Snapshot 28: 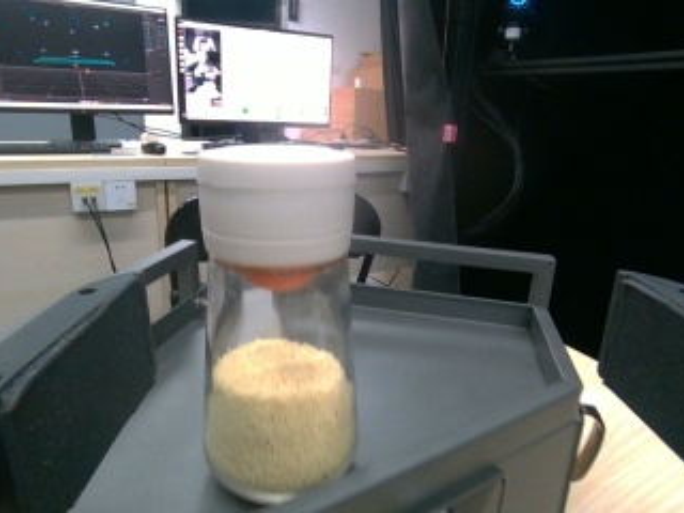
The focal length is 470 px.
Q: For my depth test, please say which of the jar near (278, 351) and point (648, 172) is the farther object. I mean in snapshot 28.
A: point (648, 172)
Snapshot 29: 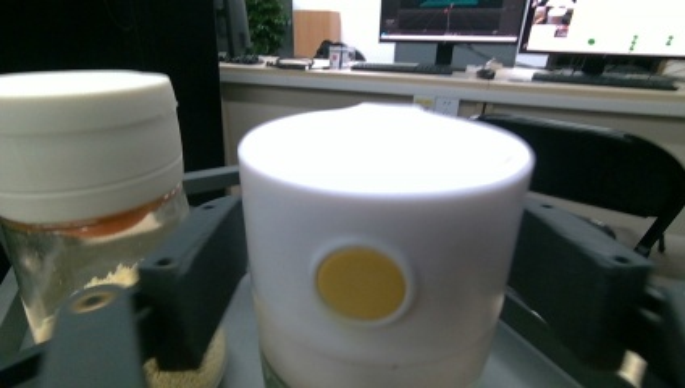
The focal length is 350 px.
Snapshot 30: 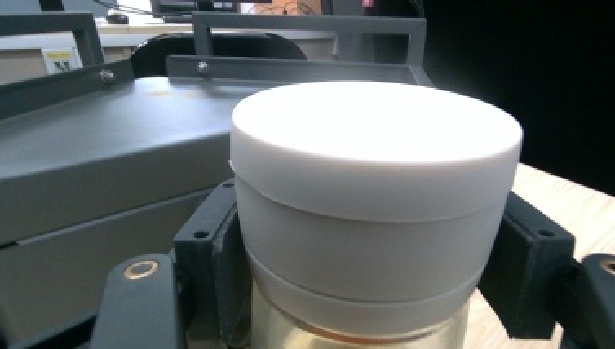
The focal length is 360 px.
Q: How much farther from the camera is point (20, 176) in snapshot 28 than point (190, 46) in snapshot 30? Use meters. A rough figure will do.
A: 0.43
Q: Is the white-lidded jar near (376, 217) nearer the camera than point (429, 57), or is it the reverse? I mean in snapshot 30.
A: white-lidded jar near (376, 217)
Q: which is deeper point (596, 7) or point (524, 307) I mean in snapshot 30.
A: point (596, 7)
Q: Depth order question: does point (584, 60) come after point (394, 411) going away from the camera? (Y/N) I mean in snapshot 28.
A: Y
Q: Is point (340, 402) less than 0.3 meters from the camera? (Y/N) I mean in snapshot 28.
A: Y
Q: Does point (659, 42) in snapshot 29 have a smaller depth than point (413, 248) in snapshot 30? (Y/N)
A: N
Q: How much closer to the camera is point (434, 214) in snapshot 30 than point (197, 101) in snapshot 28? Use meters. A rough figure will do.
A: 1.63
